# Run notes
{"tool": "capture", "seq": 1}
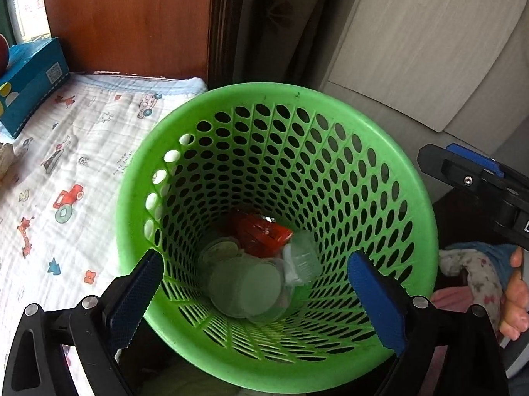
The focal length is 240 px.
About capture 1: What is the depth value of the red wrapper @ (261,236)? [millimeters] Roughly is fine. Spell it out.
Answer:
Three hundred forty-seven millimetres
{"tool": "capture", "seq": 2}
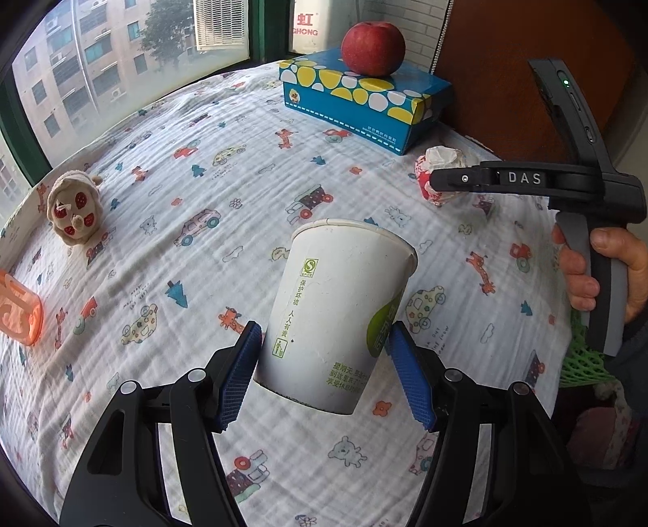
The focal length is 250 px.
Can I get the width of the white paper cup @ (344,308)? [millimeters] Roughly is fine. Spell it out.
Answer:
Fifty-four millimetres
